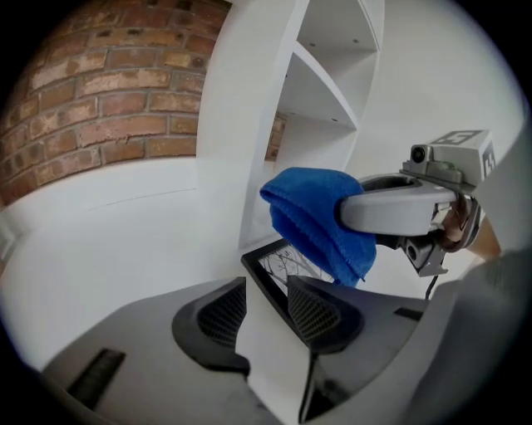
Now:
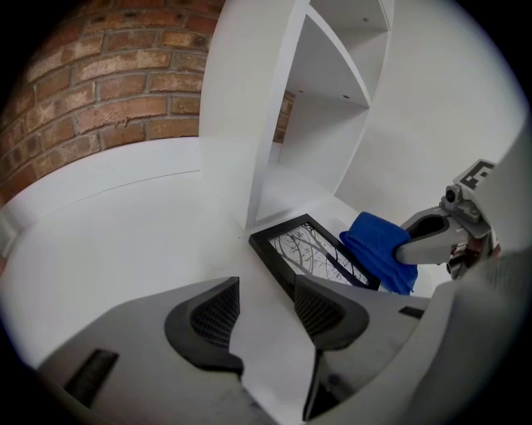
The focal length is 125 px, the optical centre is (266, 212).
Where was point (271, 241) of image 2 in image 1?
[260, 260]
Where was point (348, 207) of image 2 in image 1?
hidden
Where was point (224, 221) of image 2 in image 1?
[218, 241]
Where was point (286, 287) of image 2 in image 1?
[273, 302]
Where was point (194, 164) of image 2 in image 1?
[190, 183]
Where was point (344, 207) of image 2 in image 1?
hidden
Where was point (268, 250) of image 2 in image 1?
[258, 269]
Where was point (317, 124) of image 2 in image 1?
[308, 144]
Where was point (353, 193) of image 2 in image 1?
hidden
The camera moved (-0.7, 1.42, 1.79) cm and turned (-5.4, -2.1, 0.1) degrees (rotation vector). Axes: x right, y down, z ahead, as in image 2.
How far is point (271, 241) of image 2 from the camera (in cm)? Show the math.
Same point in image 1: (260, 260)
Lens distortion: small
Without the rotation = (260, 260) rotated by (5.4, 2.1, -0.1) degrees = (265, 247)
Disparity in x = 265 − 271 = -6 px, too small to triangulate
Depth by eye ≈ 14.8 cm
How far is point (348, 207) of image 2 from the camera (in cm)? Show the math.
Same point in image 1: hidden, so can't triangulate
Depth by eye ≈ 28.1 cm
